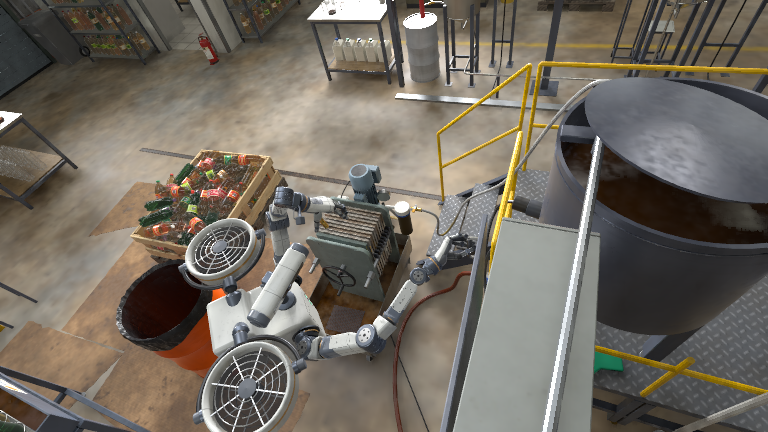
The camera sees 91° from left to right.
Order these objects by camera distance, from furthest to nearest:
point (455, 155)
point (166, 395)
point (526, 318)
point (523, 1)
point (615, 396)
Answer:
1. point (523, 1)
2. point (455, 155)
3. point (166, 395)
4. point (615, 396)
5. point (526, 318)

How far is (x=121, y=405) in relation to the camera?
3.001m

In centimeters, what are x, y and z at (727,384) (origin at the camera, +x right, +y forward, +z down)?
(138.6, 153.6, 68.0)

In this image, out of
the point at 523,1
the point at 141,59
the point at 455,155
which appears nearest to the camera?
the point at 455,155

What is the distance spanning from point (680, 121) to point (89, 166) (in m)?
6.331

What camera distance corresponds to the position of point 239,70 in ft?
20.065

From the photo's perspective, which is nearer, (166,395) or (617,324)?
(617,324)

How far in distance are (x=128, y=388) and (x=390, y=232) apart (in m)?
2.488

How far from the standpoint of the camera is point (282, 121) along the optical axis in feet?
16.500

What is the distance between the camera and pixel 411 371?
2.784 m

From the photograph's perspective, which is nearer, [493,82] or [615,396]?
[615,396]

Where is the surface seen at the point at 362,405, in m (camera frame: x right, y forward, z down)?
(-0.152, 2.698, 1.343)

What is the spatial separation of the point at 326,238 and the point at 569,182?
5.568ft

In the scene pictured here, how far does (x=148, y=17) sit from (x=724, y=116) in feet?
26.491

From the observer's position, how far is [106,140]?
18.030ft

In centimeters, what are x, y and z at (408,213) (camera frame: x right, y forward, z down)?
(17.5, 271.5, -1.8)

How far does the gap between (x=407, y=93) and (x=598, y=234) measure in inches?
164.24

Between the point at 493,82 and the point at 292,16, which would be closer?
the point at 493,82

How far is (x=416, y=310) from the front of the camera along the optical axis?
3069 mm

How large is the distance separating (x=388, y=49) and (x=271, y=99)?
178.7cm

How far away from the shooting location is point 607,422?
239.0cm

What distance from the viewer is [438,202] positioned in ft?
12.212

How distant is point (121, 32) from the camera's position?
20.997 ft
